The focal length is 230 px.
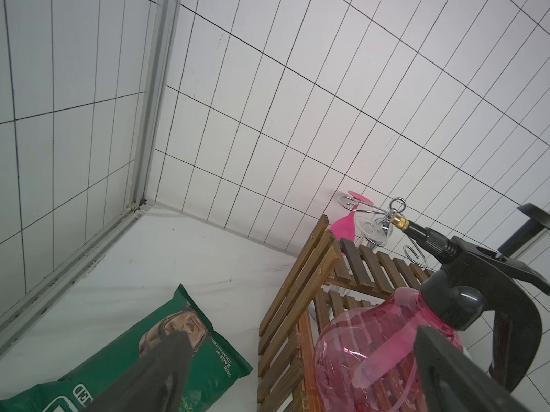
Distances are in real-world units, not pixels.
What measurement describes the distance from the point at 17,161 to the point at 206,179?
0.366 metres

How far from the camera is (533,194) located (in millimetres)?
633

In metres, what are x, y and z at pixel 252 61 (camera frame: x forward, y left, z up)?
(0.515, 0.048, 0.300)

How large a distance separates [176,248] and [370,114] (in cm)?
57.5

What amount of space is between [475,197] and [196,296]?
31.68 inches

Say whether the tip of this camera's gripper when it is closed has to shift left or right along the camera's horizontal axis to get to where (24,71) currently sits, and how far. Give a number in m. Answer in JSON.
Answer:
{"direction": "left", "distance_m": 0.300}

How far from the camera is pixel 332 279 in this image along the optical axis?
304 millimetres

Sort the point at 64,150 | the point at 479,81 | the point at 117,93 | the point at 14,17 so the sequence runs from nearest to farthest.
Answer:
the point at 14,17
the point at 64,150
the point at 117,93
the point at 479,81

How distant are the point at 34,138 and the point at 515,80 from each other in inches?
36.80

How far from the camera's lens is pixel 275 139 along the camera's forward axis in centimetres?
59.8

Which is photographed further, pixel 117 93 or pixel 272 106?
pixel 272 106

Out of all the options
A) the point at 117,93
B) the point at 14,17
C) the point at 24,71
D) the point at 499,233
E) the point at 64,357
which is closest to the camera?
the point at 14,17

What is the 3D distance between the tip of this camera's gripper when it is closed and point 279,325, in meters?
0.339

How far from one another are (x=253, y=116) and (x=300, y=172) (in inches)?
7.28

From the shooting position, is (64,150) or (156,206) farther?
(156,206)

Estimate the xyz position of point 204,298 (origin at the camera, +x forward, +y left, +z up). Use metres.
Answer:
(0.513, 0.152, -0.190)

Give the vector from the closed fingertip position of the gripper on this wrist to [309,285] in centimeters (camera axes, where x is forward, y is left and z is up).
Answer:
(24.4, -4.6, -6.0)

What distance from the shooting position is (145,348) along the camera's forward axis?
34.1 centimetres

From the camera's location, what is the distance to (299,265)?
39.8cm

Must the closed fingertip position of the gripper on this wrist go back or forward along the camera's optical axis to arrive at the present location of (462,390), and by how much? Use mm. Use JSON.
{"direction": "back", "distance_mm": 34}

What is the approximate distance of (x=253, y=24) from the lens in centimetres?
48.8

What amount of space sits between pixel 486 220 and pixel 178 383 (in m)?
0.915

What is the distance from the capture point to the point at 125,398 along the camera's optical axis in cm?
6.7

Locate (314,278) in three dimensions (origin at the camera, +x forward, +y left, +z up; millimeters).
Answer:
(330, -58, -98)

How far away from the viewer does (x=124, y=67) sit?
0.453 metres

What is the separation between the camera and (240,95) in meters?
0.548

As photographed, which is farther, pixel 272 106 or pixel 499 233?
pixel 499 233
